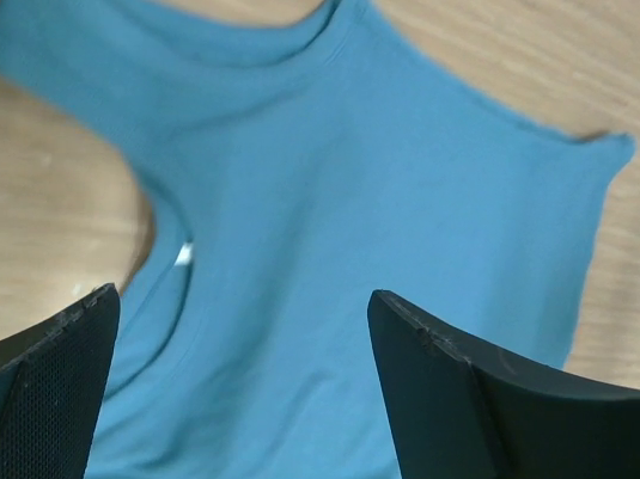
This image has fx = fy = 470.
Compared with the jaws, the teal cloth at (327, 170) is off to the right.
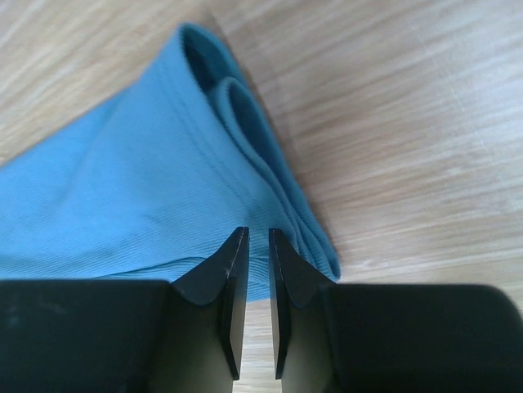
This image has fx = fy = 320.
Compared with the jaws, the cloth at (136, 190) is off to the left.
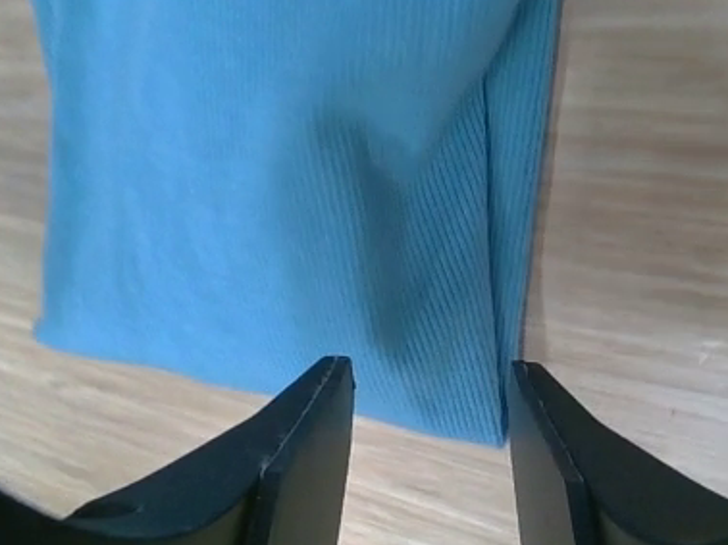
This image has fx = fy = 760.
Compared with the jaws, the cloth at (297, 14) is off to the left.
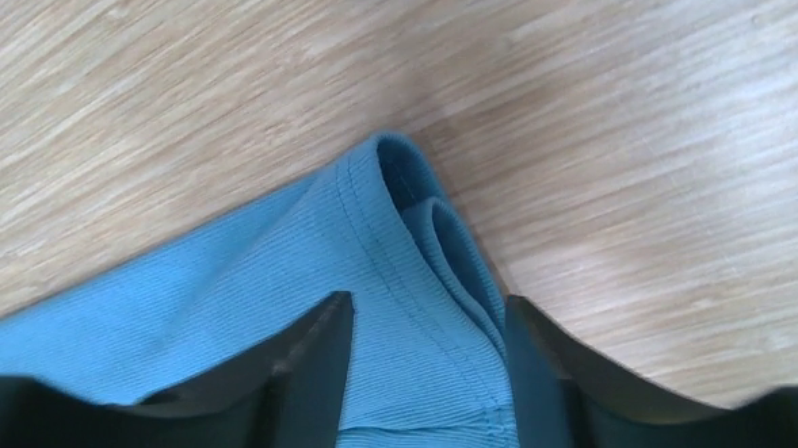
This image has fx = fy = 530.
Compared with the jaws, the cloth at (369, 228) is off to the left.
